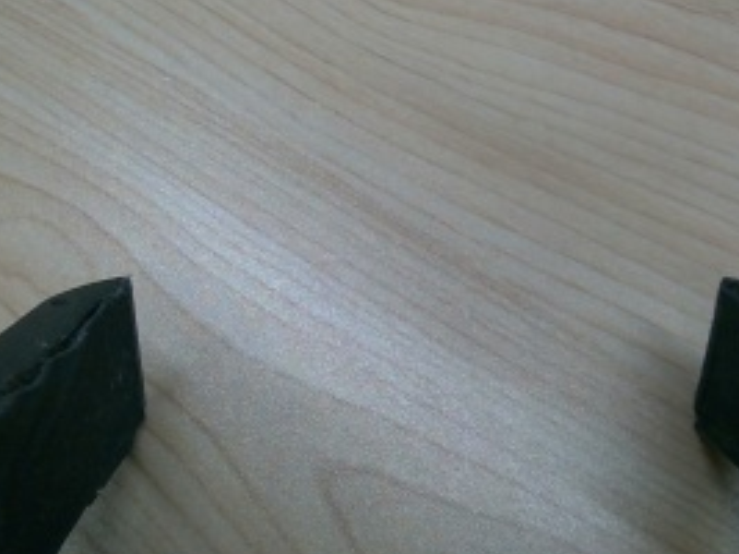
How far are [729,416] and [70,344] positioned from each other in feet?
0.27

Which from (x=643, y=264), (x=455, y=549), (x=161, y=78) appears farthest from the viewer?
(x=161, y=78)

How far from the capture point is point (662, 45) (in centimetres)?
13.4

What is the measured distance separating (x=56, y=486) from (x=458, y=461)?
55 millimetres

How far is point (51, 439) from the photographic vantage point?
2.53 inches

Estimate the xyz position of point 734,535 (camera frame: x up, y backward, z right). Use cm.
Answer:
(-3.8, -8.9, 5.3)

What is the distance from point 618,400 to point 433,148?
0.191ft

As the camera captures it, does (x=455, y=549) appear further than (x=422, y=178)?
No

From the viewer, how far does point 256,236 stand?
0.366 feet

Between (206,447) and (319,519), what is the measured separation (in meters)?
0.02

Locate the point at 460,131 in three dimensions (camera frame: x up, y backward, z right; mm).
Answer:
(30, -123, 19)

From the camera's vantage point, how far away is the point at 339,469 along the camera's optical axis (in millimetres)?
93

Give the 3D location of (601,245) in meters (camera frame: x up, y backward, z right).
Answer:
(0.006, -0.111, 0.043)

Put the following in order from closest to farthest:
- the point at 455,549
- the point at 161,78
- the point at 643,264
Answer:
the point at 455,549 < the point at 643,264 < the point at 161,78

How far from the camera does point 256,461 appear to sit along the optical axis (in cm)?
9.3

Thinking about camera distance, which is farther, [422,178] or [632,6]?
[632,6]

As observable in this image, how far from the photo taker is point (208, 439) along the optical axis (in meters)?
0.10

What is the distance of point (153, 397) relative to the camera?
98mm

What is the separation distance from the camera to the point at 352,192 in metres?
0.12

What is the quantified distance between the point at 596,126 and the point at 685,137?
0.059 ft

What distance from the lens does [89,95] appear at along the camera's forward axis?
0.13m

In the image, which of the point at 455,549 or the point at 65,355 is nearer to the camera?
the point at 65,355

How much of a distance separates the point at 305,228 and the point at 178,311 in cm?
2.7
